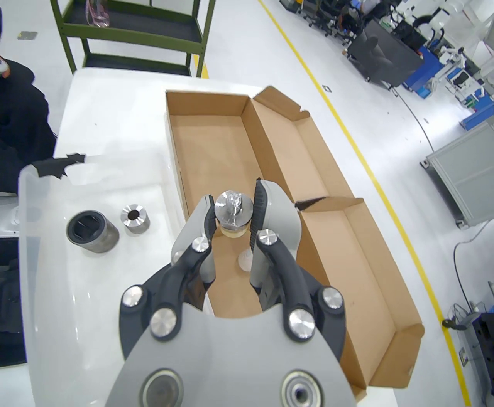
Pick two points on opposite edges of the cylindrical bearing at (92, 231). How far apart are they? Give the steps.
Actual size ≈ 5.3 cm
Opposite edges: (85, 248), (101, 213)
Size in the image = √((101 - 85)² + (248 - 213)²) = 38 px
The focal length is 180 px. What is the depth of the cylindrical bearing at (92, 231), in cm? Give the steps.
Distance from the camera = focal length · actual size / size in the image = 180 · 5.3 / 38 = 25.1 cm
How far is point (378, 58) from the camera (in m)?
2.262
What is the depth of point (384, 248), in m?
0.434
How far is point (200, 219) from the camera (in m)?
0.105
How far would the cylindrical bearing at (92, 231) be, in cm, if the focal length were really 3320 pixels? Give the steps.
Distance from the camera = focal length · actual size / size in the image = 3320 · 5.3 / 38 = 463.1 cm
